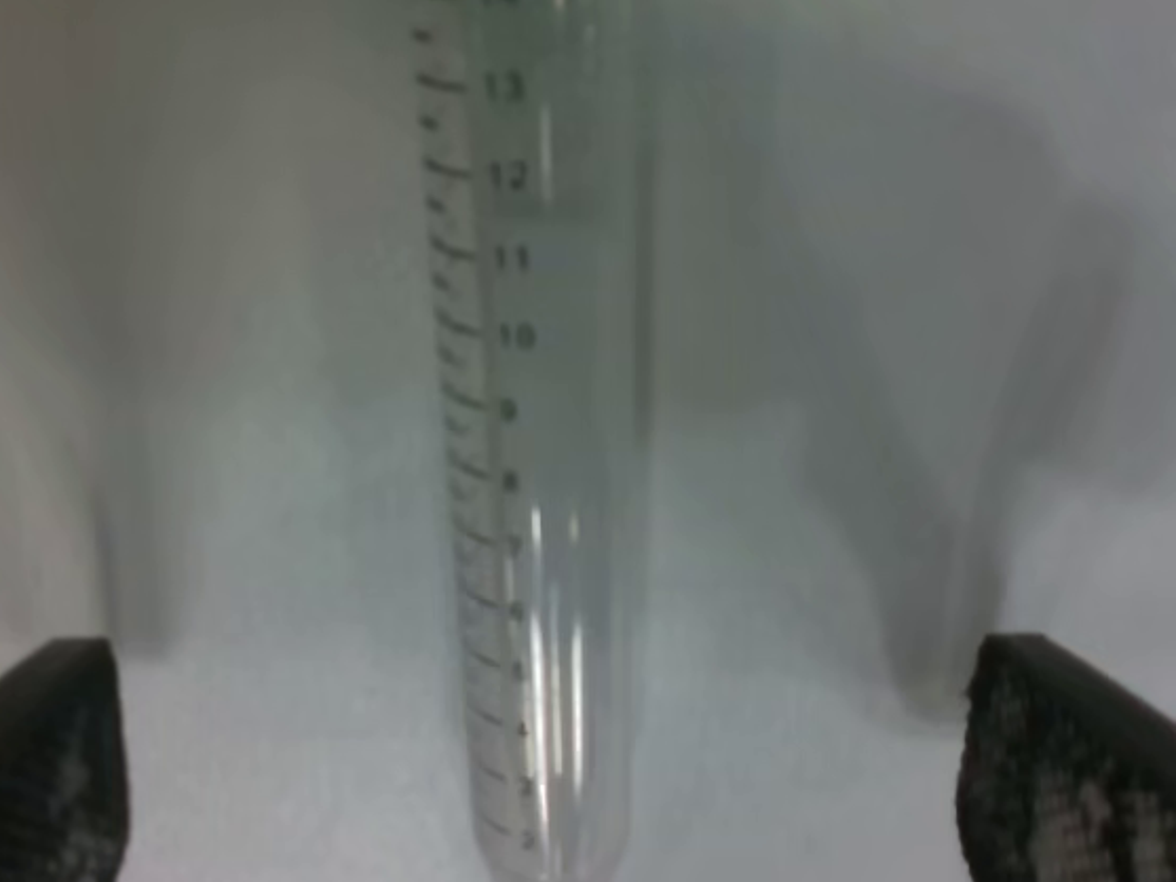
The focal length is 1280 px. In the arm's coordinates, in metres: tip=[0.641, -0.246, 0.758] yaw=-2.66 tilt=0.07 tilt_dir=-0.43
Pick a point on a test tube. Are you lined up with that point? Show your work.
Test tube: pixel (533, 418)
Going straight down, the gripper lands at: (530, 672)
Offset right in the picture ≈ 0.000 m
Offset up in the picture ≈ 0.027 m
Picture right, in the arm's axes = (cos(yaw), sin(yaw)) = (cos(-2.66), sin(-2.66)) = (-0.886, -0.463)
Picture up, in the arm's axes = (-sin(yaw), cos(yaw)) = (0.463, -0.886)
Move = offset right × picture right + offset up × picture up = 0.000 × (-0.886, -0.463) + 0.027 × (0.463, -0.886) = (0.013, -0.024) m
Target = tip + move = (0.641, -0.246) + (0.013, -0.024) = (0.654, -0.270) m
Length of the move = √(0.013² + (-0.024)²) = 0.027 m
Lined up (within 0.02 m)? 0.027 ≥ 0.02, so no
